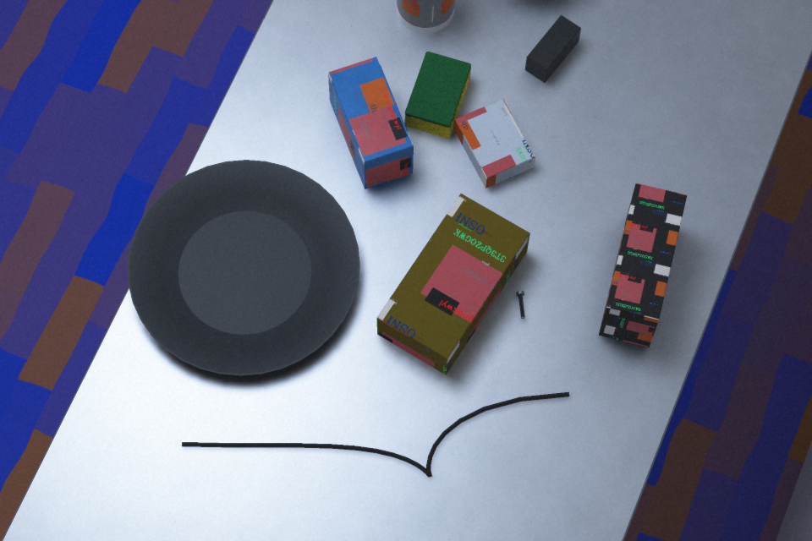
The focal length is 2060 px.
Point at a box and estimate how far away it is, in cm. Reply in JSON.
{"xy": [643, 265], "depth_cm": 227.2}
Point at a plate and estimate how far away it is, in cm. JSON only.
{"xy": [244, 267], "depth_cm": 236.1}
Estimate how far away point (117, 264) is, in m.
3.100
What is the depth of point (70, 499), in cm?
226.3
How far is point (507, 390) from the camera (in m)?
2.314
